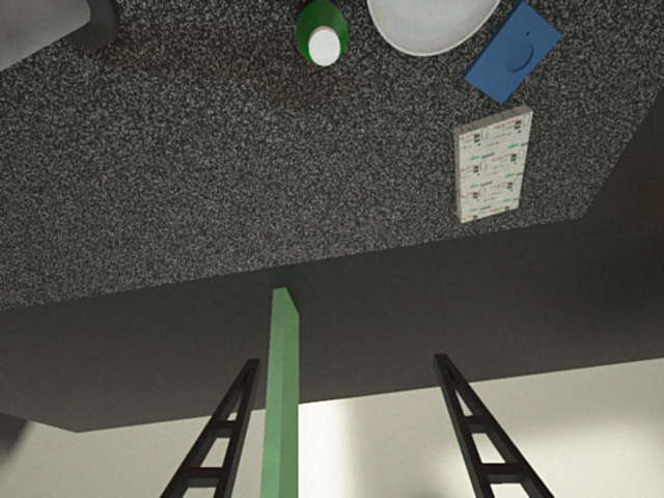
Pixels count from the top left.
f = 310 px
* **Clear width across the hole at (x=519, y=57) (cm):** 3.7 cm
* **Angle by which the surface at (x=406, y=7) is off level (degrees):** 0 degrees
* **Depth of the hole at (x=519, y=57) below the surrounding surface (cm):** 0.6 cm
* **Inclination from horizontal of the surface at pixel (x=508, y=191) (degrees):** 0 degrees
